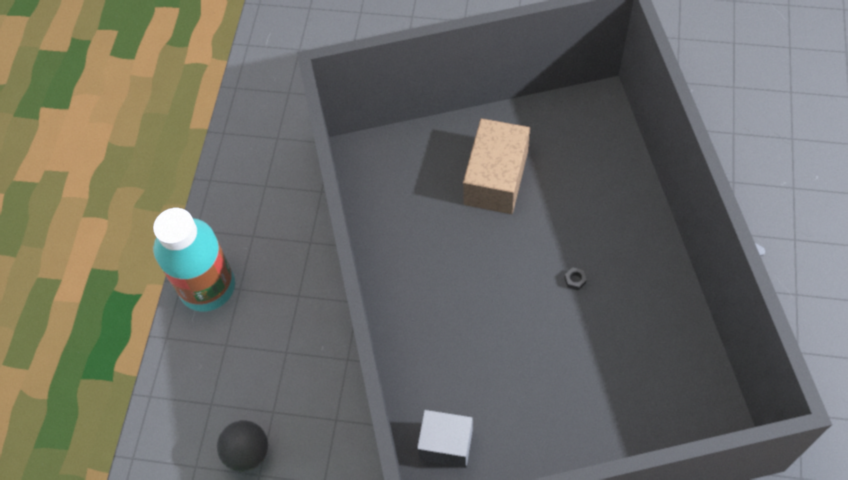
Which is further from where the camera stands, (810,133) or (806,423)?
(810,133)

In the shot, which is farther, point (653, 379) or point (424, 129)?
point (424, 129)

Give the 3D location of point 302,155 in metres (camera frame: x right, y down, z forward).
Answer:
(-0.113, -0.078, 0.942)

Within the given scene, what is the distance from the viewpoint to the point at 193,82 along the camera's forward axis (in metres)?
2.022

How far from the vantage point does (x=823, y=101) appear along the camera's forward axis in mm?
942

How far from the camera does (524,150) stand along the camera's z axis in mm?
887

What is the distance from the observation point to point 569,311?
2.799 ft

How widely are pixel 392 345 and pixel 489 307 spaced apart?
88mm

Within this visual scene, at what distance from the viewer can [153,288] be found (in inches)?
71.42

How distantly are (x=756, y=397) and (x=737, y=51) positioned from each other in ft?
1.180

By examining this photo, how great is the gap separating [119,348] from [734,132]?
3.931 feet

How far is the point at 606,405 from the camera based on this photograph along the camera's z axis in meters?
0.814

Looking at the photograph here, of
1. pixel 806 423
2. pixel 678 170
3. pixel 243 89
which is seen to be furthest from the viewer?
pixel 243 89

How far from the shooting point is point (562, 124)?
0.940 meters

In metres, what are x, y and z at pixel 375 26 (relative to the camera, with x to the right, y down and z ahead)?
(-0.048, -0.212, 1.008)

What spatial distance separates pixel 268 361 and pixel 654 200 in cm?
36.4

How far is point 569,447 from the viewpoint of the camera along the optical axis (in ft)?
2.623

